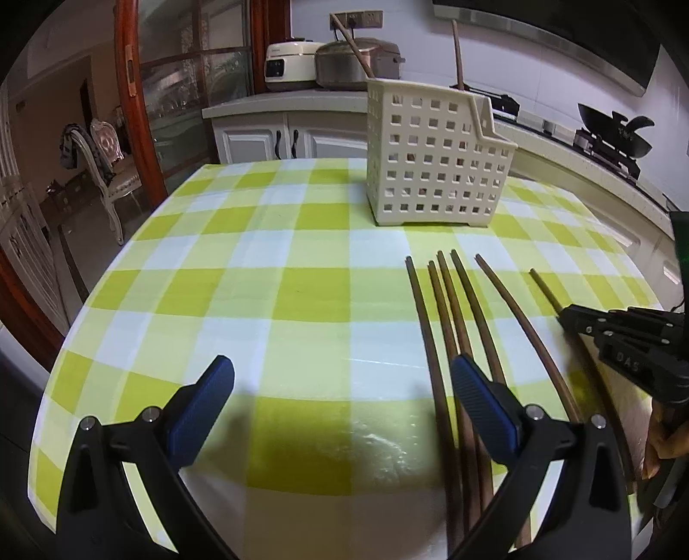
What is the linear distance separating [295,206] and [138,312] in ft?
0.687

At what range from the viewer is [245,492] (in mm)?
104

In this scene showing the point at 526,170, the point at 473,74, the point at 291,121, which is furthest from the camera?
the point at 473,74

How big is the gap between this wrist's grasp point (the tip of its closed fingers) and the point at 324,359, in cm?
4.0

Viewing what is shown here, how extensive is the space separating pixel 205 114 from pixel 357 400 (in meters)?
1.073

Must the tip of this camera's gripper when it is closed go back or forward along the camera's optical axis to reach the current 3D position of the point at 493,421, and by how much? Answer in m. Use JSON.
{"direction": "back", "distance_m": 0.059}

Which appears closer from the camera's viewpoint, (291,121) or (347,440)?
(347,440)

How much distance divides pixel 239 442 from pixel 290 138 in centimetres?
79.3

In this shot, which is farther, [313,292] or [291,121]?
[291,121]

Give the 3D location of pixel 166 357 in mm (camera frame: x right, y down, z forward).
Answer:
(-132, 55, 160)

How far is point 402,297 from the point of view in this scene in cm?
20.3

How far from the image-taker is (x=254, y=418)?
13.6cm

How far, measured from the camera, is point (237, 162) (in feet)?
2.864

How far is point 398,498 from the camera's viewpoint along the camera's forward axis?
0.103 m

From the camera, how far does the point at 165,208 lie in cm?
32.8

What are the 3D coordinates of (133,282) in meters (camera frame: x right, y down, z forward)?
(-0.221, -0.001, 0.216)

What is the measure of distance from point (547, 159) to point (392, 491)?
2.082 ft

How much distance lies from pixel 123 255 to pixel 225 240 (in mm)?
154

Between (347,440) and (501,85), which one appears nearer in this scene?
(347,440)

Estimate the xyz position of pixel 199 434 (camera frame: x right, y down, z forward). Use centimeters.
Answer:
(-5.1, 5.4, 7.3)

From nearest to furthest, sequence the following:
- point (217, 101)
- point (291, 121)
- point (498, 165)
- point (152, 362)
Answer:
1. point (152, 362)
2. point (498, 165)
3. point (291, 121)
4. point (217, 101)

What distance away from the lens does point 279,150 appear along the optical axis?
0.755 meters

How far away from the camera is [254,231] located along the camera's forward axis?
0.269 meters

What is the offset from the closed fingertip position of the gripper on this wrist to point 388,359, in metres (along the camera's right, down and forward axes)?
(0.029, 0.014, 0.035)

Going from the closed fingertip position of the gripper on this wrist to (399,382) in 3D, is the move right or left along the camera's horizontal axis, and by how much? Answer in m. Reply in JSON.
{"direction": "right", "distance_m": 0.035}

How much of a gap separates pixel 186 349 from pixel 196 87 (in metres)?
1.205

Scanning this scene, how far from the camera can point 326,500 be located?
0.104 m
